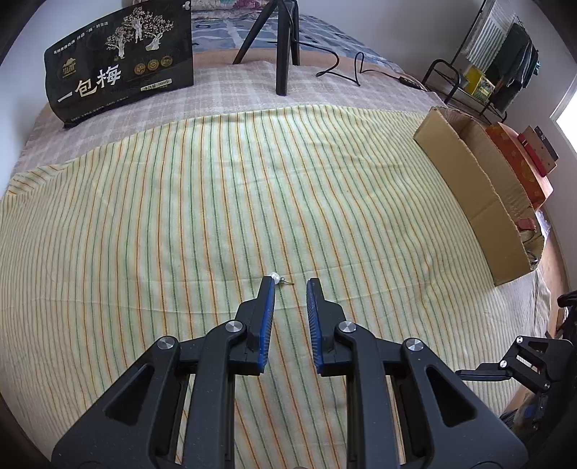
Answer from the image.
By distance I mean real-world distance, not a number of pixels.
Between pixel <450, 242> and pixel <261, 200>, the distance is 20.2 cm.
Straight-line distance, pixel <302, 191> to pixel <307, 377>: 14.4 cm.
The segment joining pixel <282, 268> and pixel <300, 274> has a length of 1.3 cm.
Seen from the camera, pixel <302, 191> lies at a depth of 18.7 cm.
